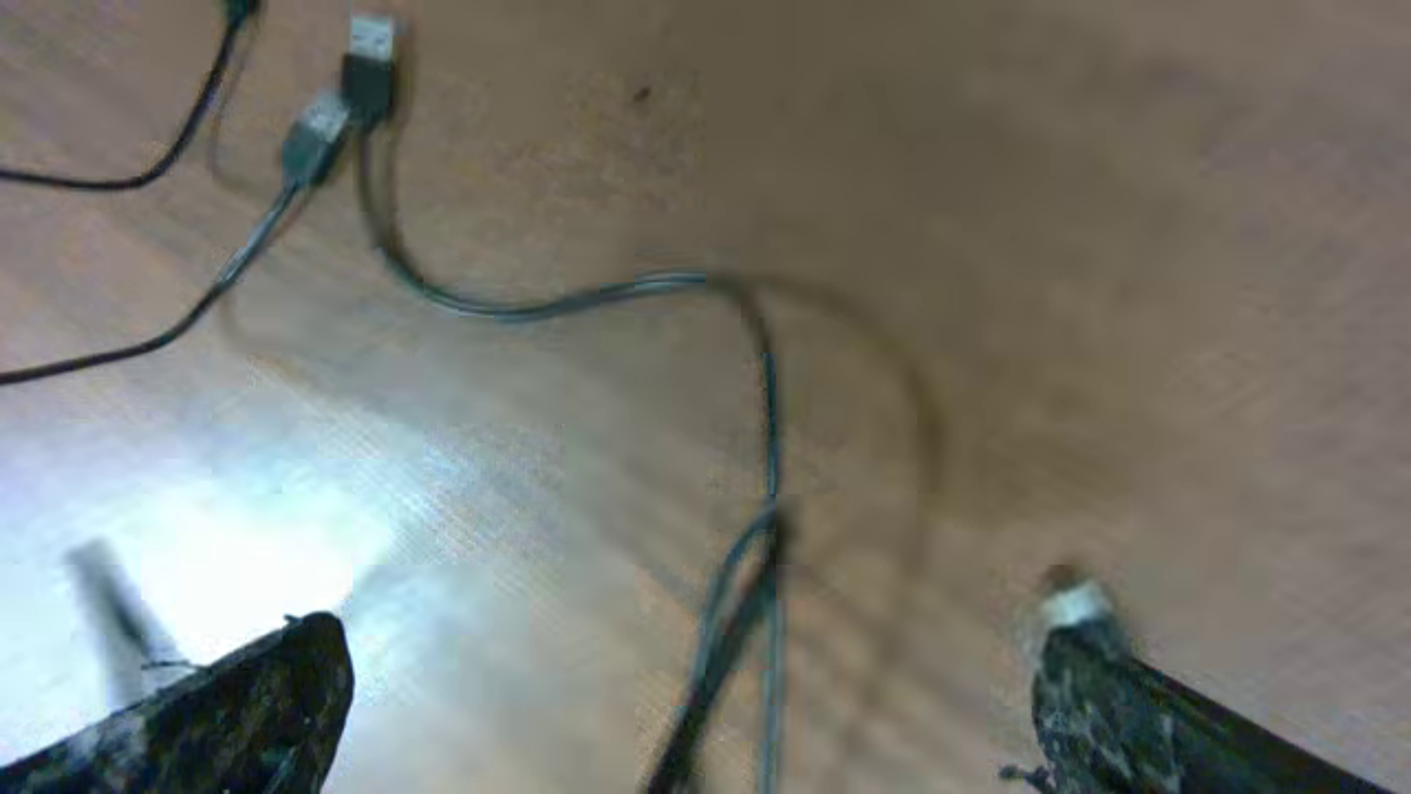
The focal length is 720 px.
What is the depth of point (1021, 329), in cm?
15.6
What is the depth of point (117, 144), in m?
0.28
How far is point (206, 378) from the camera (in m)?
0.24
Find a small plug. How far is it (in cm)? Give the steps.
Location: (316, 135)
Edge pixels: (293, 184), (337, 95)
Span in the image = sqrt((337 - 293)^2 + (184 - 95)^2) = 99 px
True span ≈ 3.2 cm
Distance from the camera = focal length * true span / span in the image = 720 * 3.2 / 99 = 23.3 cm
